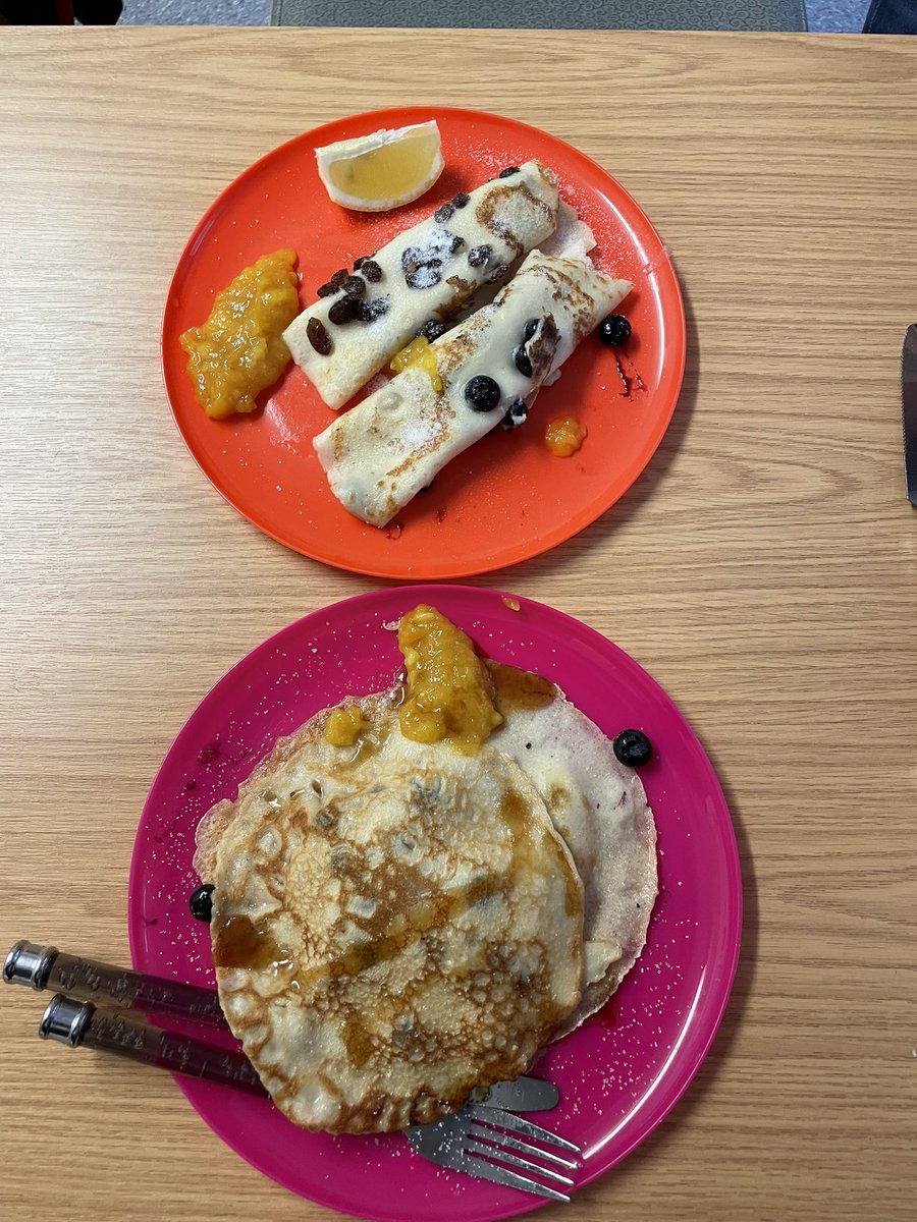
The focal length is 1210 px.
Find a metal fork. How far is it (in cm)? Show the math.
Location: (497, 1149)
Endpoints: (405, 1129), (576, 1168)
Span in the image = √((576 − 405)² + (1168 − 1129)²) = 175 px
True span ≈ 7.2 cm
Depth = focal length × true span ÷ span in the image = 1210 × 7.2 ÷ 175 = 49.8 cm
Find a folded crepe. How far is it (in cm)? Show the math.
Location: (465, 355)
Endpoints: (335, 495), (599, 273)
Span in the image = √((599 − 335)² + (495 − 273)²) = 345 px
True span ≈ 16.4 cm
Depth = focal length × true span ÷ span in the image = 1210 × 16.4 ÷ 345 = 57.5 cm
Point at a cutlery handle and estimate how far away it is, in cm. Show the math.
Location: (146, 1043)
Endpoints: (45, 1013), (263, 1087)
Span in the image = √((263 − 45)² + (1087 − 1013)²) = 230 px
True span ≈ 9.2 cm
Depth = focal length × true span ÷ span in the image = 1210 × 9.2 ÷ 230 = 48.4 cm
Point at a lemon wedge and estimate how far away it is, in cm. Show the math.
Location: (381, 167)
Endpoints: (323, 182), (441, 152)
Span in the image = √((441 − 323)² + (182 − 152)²) = 122 px
True span ≈ 6.1 cm
Depth = focal length × true span ÷ span in the image = 1210 × 6.1 ÷ 122 = 60.5 cm
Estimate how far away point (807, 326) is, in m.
0.602
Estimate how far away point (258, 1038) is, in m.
0.495
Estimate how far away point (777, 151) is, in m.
0.625
